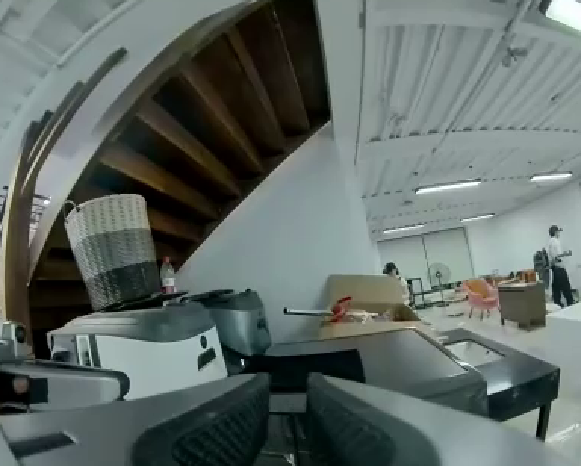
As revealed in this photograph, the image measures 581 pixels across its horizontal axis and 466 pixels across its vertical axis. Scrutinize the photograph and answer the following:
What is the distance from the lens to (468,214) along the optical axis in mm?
4566

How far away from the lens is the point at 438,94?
6.062ft

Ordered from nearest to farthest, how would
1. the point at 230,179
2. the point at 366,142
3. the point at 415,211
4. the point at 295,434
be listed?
the point at 295,434 → the point at 230,179 → the point at 366,142 → the point at 415,211

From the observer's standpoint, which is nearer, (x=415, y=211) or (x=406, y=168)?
(x=406, y=168)

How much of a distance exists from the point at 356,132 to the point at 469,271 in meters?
5.114

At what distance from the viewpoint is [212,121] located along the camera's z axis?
131.7cm

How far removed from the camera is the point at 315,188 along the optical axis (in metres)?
2.030

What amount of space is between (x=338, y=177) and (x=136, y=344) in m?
1.912

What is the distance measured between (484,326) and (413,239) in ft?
9.027

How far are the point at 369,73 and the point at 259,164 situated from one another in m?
1.104

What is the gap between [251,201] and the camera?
2051 mm

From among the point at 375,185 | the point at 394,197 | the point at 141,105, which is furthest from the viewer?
the point at 394,197

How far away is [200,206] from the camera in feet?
5.790

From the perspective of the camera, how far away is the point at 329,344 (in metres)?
0.792

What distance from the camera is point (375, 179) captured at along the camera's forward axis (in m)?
3.629

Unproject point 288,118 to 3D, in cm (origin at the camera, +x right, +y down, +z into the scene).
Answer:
(-2.1, -95.2, 183.7)

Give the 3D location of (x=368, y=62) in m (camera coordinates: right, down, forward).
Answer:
(0.500, -1.139, 1.319)

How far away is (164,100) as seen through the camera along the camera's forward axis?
1.084 metres

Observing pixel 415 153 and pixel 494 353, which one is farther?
pixel 415 153

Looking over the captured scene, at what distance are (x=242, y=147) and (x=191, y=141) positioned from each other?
392 millimetres

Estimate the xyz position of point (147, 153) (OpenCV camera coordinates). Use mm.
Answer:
(-843, -490, 1227)

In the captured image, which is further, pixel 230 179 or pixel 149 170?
pixel 230 179

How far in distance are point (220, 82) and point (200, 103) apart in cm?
18.8
